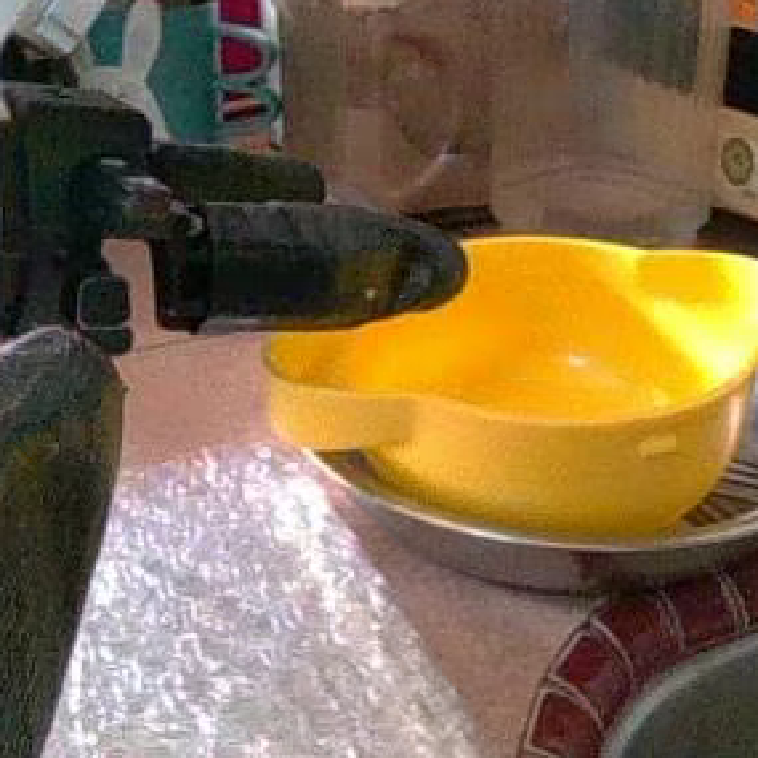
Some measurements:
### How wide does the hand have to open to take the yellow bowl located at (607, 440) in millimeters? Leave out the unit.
115

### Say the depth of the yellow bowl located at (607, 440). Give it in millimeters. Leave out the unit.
234

